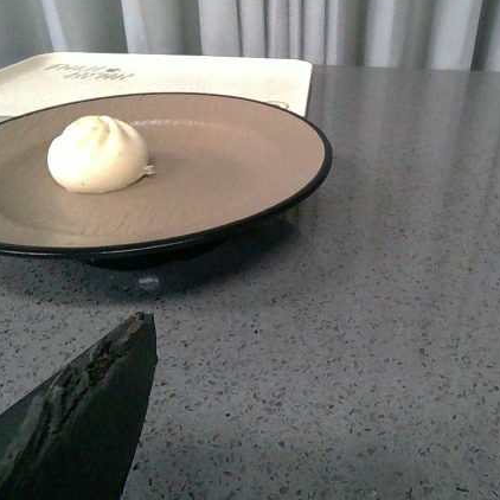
1. fingers to the black-rimmed beige round plate located at x=217, y=168 how far
I need it in cm.
Roughly 23.2 centimetres.
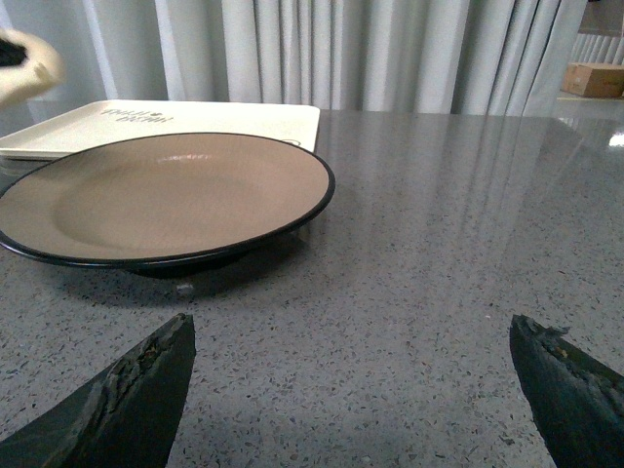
2. fingers to the plate located at x=167, y=190 how far
I need it in cm.
Roughly 26.7 centimetres.
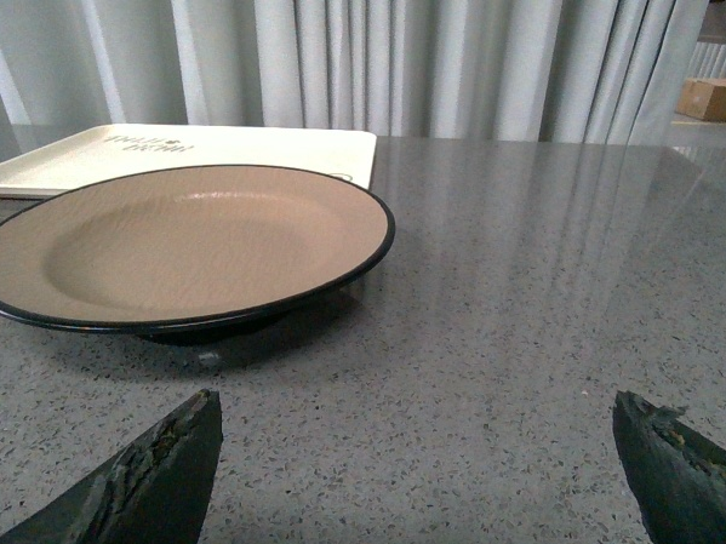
3. fingers to the beige plate located at x=187, y=248 how far
I need it in cm.
Roughly 24.6 centimetres.
